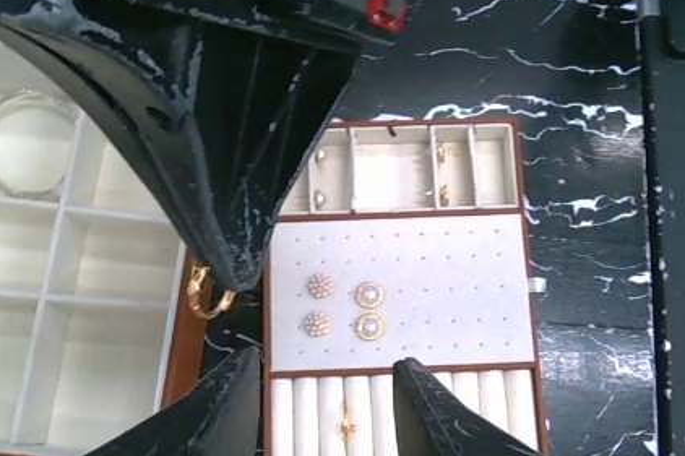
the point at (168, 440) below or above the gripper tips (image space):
below
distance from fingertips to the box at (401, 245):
23 cm
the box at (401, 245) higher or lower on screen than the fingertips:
higher
